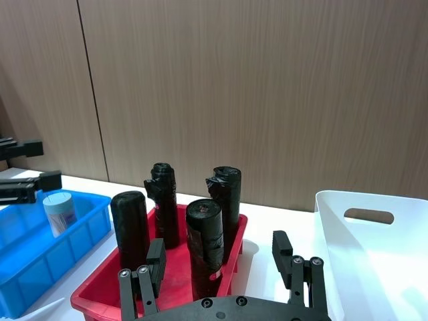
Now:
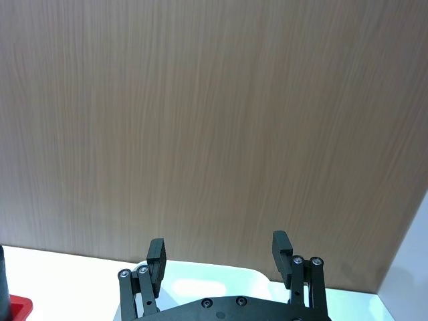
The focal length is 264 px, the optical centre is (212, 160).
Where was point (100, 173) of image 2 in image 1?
[271, 132]
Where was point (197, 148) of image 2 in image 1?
[359, 102]
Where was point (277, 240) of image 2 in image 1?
on the gripper
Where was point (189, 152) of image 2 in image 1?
[351, 106]
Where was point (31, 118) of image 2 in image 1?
[221, 93]
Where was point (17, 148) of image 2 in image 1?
[208, 117]
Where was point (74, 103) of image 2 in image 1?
[255, 76]
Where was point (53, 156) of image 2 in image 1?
[235, 121]
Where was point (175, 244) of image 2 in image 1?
hidden
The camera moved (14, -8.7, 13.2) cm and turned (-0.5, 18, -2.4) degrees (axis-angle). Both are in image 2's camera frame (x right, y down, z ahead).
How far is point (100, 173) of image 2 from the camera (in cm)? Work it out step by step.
Match in image 1: (271, 132)
Lens distortion: small
With the camera's turn undone = (271, 132) rotated by (0.5, -18, 2.4) degrees = (188, 131)
Shift in x = 188 - 100 = 88 px
Pixels from centre = 188 - 212 = -24 px
Depth = (focal length · move right - pixels from centre · move ahead) / shift = (264 · 14 - (-24) · 13.2) / 88 = (3696 - (-316.8)) / 88 = 4012.8 / 88 = 45.6 cm
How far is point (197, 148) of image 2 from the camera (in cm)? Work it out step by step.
Match in image 1: (359, 102)
Lens distortion: small
With the camera's turn undone = (359, 102) rotated by (0.5, -18, 2.4) degrees = (266, 110)
Shift in x = 266 - 197 = 69 px
Pixels from centre = 266 - 212 = 54 px
Depth = (focal length · move right - pixels from centre · move ahead) / shift = (264 · 14 - 54 · 13.2) / 69 = (3696 - 712.8) / 69 = 2983.2 / 69 = 43.2 cm
